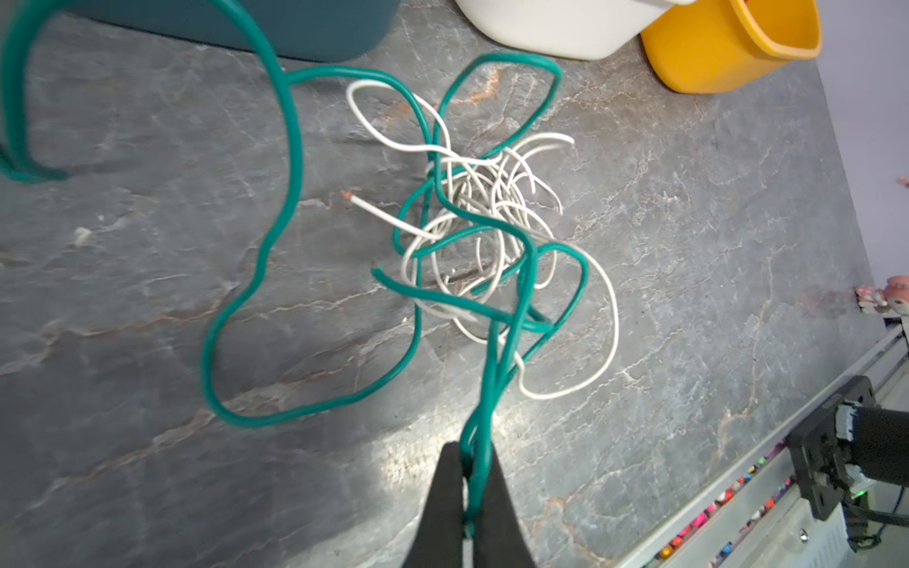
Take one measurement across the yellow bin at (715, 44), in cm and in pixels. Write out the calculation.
True size ≈ 15.1 cm
Edges: (644, 46), (821, 46)
Apparent size = 821 - 644 = 177 px
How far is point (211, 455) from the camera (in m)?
0.111
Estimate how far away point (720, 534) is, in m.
0.230
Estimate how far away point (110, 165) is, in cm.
11.0
